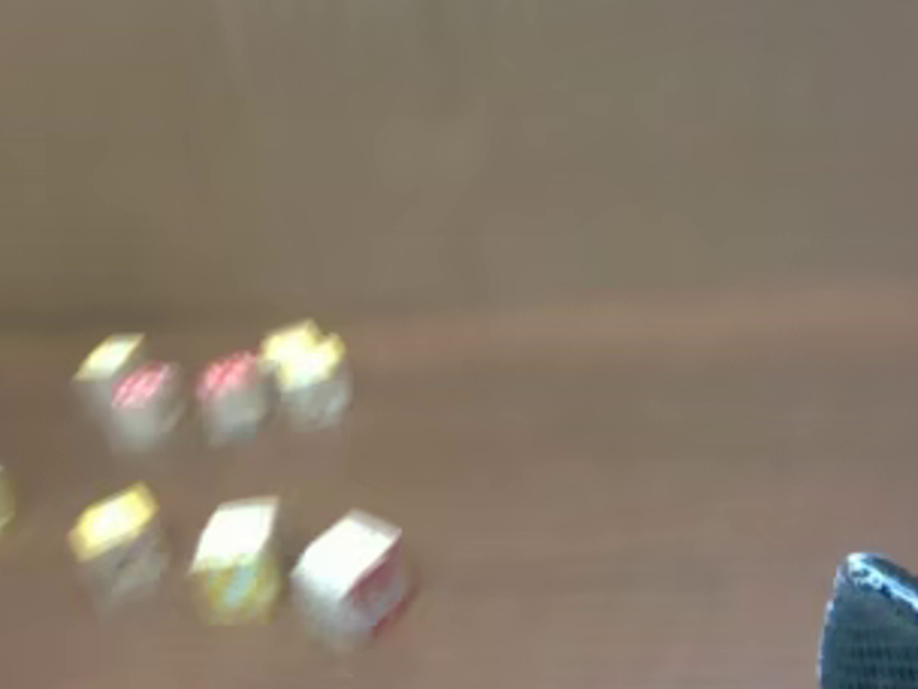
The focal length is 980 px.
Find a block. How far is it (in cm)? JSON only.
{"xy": [237, 563], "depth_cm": 41.3}
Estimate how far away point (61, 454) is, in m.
0.588
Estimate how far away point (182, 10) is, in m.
0.661
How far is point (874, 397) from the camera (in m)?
0.459
